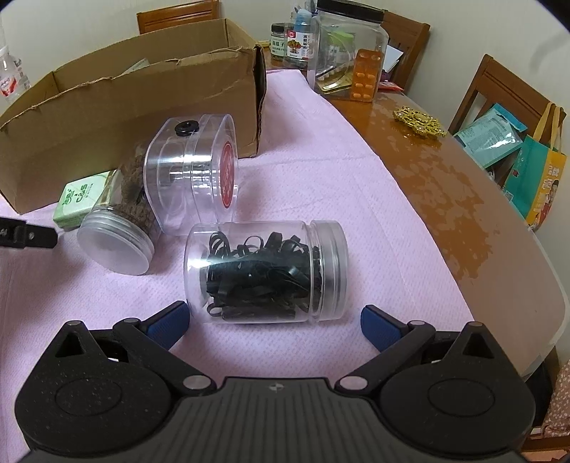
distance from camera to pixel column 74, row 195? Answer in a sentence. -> Measured from the camera, pixel column 74, row 195 is 17.9 cm away.
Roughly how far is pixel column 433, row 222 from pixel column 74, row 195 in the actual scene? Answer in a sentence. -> The straight-line distance between pixel column 433, row 222 and pixel column 74, row 195 is 30.9 cm.
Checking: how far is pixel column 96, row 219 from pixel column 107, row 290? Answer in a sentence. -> A string stretched from pixel column 96, row 219 to pixel column 107, row 290 would measure 5.6 cm.
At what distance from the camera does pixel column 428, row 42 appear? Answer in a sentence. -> Relative to the camera, pixel column 428, row 42 sits at a depth of 75.5 cm.
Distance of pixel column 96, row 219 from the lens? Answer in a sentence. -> The range from the camera to pixel column 96, row 219 is 12.4 cm.
